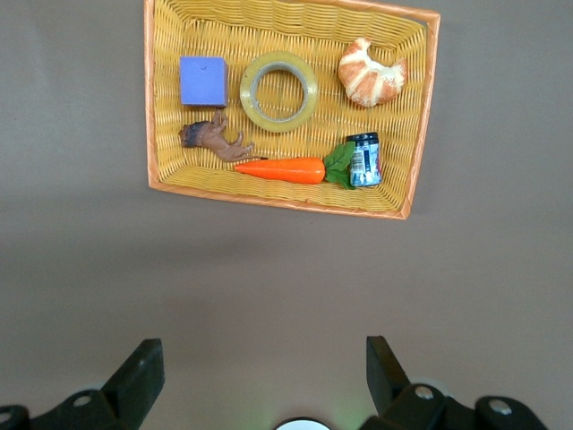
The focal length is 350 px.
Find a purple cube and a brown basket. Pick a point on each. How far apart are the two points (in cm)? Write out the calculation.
Purple cube: pixel (203, 73), depth ≈ 47.3 cm
Brown basket: pixel (235, 30), depth ≈ 51.6 cm
Difference in the image plane ≈ 9.1 cm
Depth difference = 51.6 − 47.3 = 4.3 cm
Distance = √(difference in the image plane² + depth difference²) = √(9.1² + 4.3²) = 10.1 cm
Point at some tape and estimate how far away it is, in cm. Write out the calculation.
Location: (277, 60)
Edges: (278, 51), (278, 132)
Size in the image = 132 − 51 = 81 px
Physical size ≈ 11.1 cm
Depth = focal length × physical size ÷ size in the image = 350 × 11.1 ÷ 81 = 48.0 cm
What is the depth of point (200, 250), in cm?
59.1
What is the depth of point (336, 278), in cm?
60.2
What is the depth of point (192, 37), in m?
0.514
